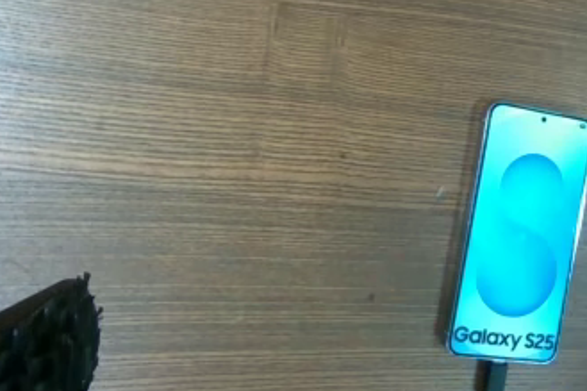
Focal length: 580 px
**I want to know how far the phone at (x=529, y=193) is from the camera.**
Somewhere near 0.334 metres.

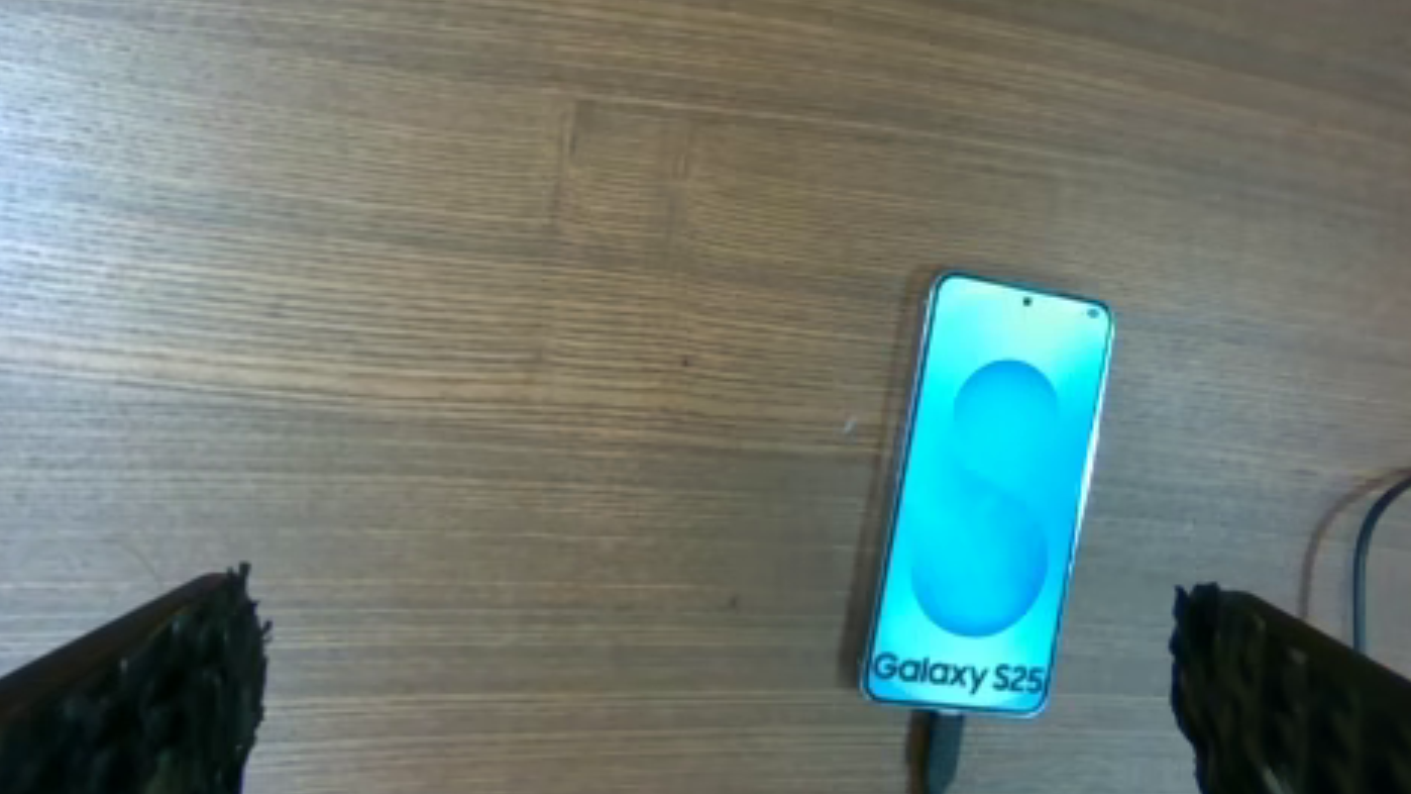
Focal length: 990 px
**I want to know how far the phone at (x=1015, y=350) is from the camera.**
Somewhere near 0.334 metres.

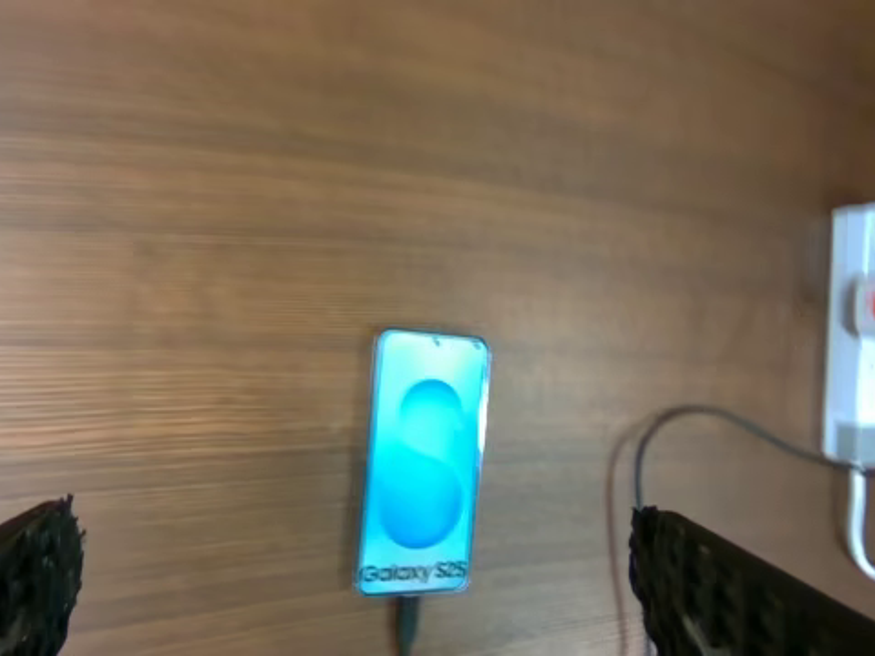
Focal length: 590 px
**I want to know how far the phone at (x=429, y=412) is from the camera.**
Somewhere near 0.331 metres.

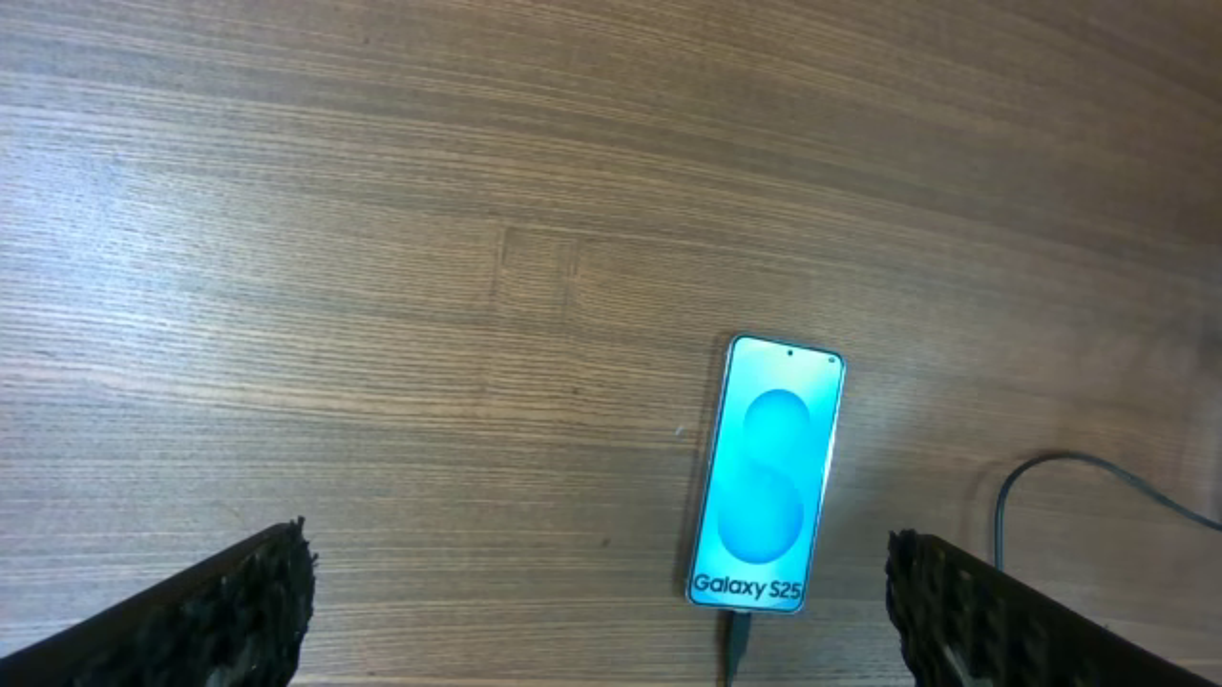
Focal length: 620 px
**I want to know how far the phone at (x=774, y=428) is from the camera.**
Somewhere near 0.335 metres.

